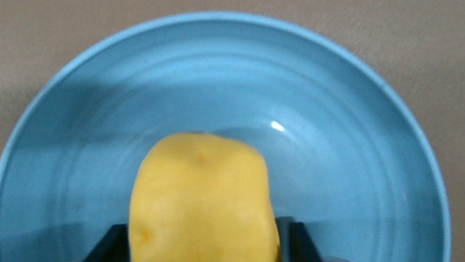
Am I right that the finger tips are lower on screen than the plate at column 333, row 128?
yes
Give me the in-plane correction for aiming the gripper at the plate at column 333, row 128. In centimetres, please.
5.7 cm to the right, 5.9 cm up
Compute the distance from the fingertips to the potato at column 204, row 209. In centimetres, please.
6.6 cm
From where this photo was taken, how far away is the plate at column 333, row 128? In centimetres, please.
13.9 cm
